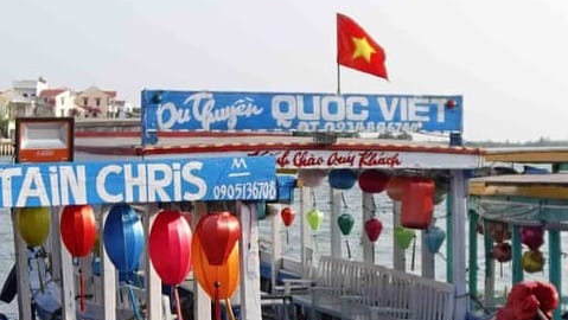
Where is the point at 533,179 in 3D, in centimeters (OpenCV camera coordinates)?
(237, 19, 1077)

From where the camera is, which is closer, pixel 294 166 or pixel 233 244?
pixel 233 244

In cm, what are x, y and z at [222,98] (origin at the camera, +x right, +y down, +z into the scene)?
(-55, -55, 992)

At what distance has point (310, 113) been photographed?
33.7 ft

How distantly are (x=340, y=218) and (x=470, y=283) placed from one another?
2.07 m

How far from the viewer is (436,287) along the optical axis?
1102 centimetres

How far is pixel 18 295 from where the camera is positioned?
982 centimetres

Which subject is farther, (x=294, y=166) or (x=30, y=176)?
(x=294, y=166)

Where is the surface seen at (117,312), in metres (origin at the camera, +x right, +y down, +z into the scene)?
(-1.63, 1.50, 10.71)

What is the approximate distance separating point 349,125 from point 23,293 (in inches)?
134

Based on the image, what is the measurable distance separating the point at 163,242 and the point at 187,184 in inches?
26.0

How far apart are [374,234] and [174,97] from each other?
4214 mm

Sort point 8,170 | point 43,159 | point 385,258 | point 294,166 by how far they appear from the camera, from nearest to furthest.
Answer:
1. point 8,170
2. point 43,159
3. point 294,166
4. point 385,258

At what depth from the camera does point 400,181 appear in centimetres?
1117

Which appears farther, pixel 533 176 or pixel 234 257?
pixel 533 176

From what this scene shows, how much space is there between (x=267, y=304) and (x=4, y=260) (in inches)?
1038

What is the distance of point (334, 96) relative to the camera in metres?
10.4

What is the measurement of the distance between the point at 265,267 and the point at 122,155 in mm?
5520

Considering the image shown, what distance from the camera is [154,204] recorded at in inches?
311

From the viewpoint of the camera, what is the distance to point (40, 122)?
7243mm

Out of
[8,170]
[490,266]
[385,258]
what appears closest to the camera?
[8,170]

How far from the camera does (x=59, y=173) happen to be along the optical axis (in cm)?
533

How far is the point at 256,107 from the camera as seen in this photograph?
397 inches
